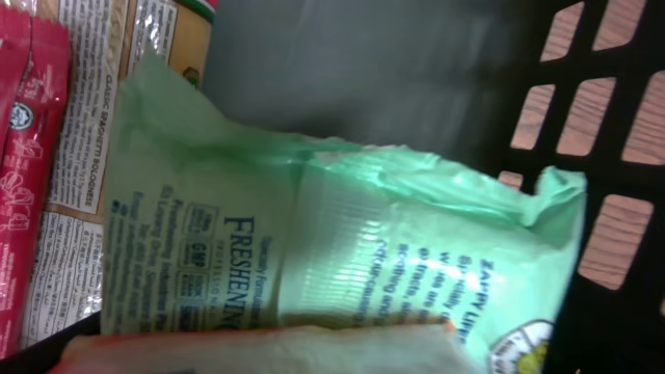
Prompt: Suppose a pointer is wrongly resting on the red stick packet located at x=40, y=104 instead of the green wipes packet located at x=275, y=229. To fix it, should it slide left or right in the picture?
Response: right

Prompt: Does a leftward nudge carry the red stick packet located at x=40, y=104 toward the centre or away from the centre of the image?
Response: away from the centre

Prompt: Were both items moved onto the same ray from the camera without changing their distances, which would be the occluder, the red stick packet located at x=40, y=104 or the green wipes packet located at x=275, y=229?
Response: the green wipes packet

